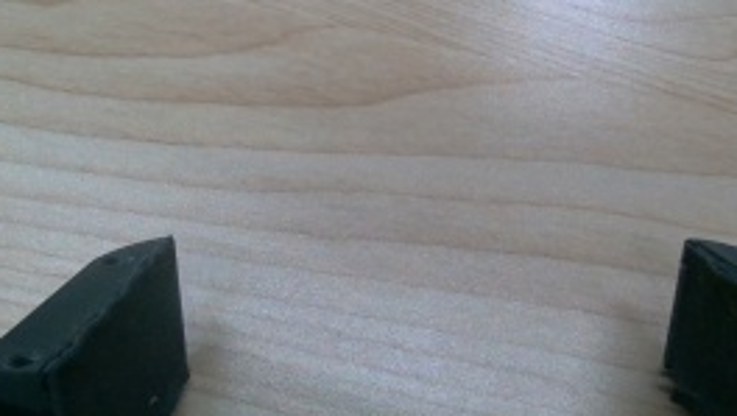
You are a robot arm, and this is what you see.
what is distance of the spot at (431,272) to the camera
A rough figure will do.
0.11m
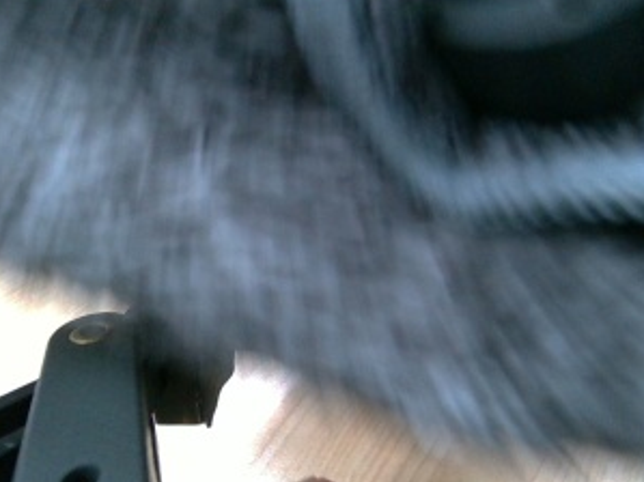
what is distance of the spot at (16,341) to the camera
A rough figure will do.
0.18m
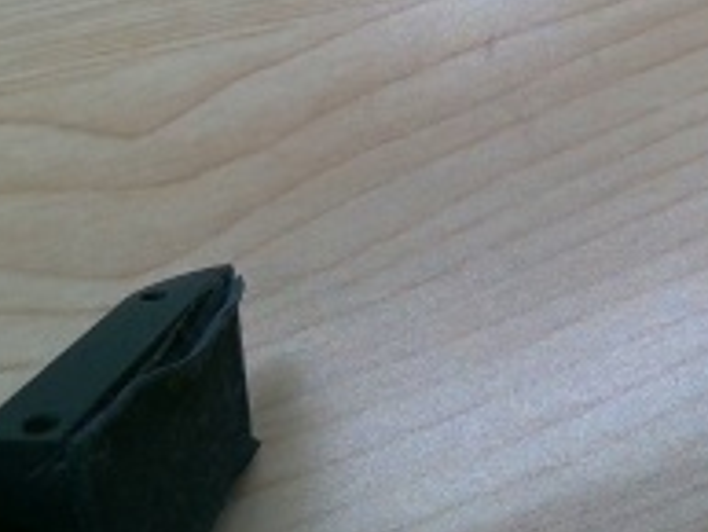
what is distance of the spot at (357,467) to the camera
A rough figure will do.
0.10m
